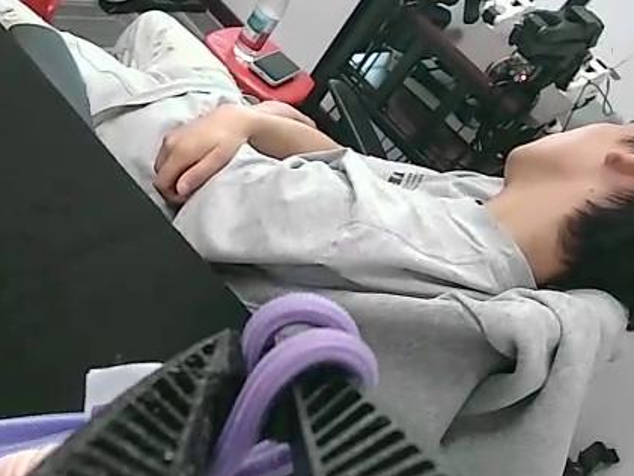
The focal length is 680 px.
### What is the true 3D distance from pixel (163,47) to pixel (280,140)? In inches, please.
Around 21.8 inches

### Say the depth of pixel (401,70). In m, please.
Around 1.498 metres

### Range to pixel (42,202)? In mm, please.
Around 555 millimetres

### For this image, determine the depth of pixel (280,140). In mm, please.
Around 885 millimetres

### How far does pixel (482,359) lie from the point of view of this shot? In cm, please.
Around 62.2 centimetres

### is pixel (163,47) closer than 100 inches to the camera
Yes

